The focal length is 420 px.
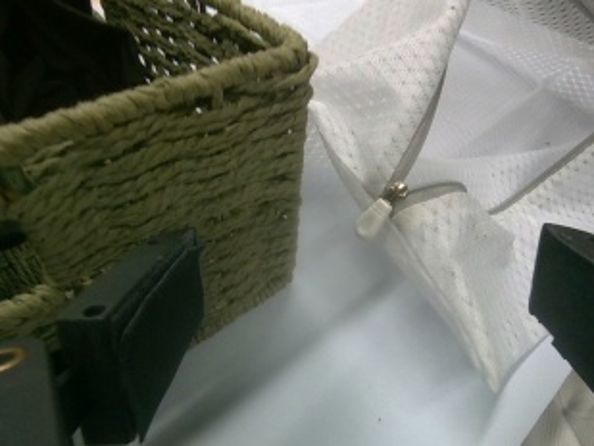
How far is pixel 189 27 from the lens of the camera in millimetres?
161

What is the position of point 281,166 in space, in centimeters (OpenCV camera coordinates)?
(-0.5, -1.9, 14.4)

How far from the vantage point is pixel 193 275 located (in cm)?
8.9

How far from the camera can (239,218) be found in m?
0.149

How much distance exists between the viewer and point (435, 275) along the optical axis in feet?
0.542

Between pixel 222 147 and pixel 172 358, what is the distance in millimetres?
63

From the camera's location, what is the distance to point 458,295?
0.543ft

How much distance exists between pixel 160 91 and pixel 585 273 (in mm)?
97

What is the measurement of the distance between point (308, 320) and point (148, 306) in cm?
13.5

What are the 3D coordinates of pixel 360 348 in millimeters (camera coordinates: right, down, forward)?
(29, 58, 189)

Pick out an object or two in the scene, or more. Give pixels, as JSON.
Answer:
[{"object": "pale grey zipper band", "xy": [416, 147]}]

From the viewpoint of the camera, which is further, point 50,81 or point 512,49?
point 512,49

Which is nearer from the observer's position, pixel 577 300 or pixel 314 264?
pixel 577 300

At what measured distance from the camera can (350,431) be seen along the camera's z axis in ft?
0.536

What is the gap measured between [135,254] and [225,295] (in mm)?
94

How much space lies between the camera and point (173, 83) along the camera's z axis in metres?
0.099

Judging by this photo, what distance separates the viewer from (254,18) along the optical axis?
0.132m

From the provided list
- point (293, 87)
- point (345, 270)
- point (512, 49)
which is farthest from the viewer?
point (512, 49)
